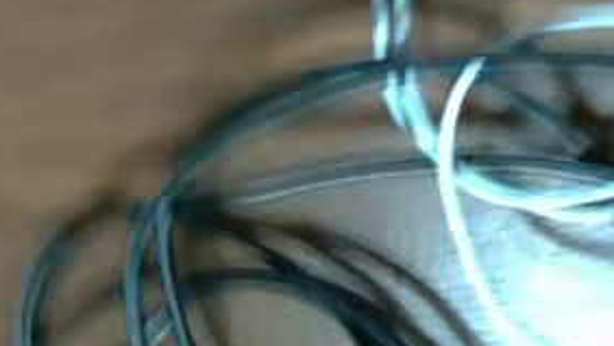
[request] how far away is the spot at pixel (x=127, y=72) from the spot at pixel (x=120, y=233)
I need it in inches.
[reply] approximately 2.2 in
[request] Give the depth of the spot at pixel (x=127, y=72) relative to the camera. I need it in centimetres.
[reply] approximately 22.4 cm
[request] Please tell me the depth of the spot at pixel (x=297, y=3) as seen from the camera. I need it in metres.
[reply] approximately 0.192 m
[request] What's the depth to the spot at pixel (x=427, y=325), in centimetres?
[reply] approximately 20.6 cm
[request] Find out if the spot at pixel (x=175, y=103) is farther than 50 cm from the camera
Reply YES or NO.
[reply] NO
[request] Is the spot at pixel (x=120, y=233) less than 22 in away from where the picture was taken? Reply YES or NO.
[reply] YES
